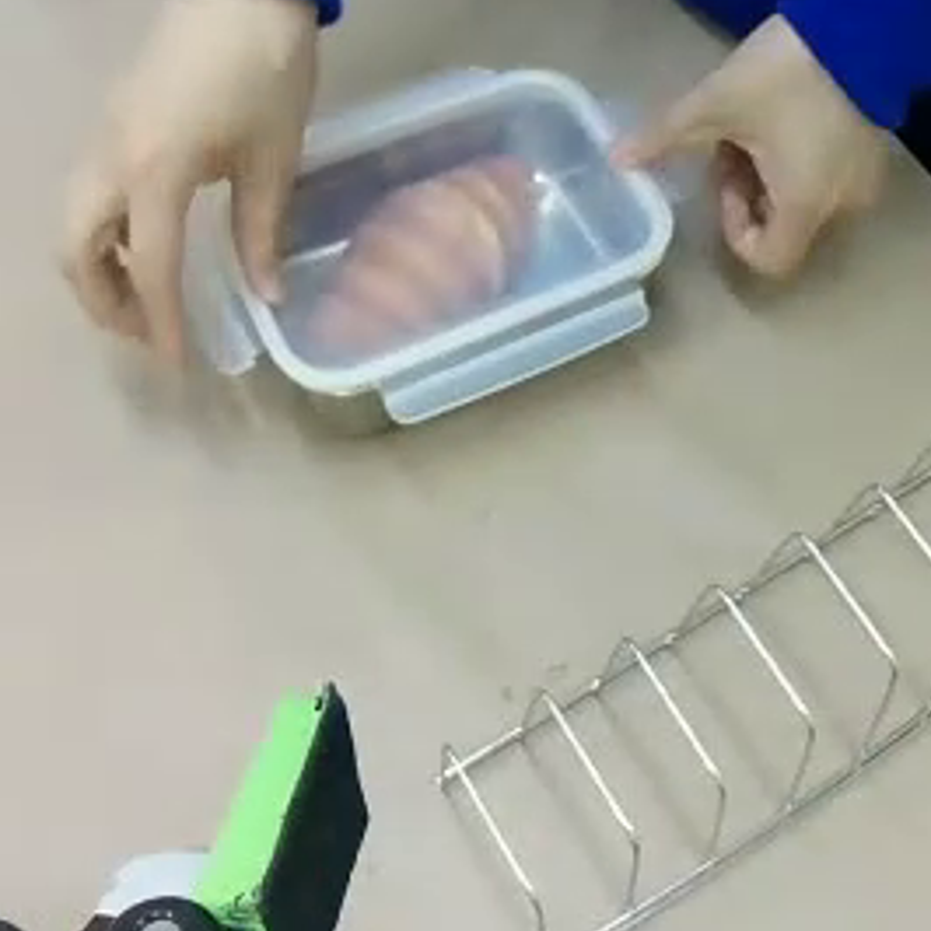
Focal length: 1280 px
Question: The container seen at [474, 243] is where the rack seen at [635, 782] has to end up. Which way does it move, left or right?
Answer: left

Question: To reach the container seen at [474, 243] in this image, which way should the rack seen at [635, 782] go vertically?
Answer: up

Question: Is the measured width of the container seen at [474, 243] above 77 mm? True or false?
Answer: true

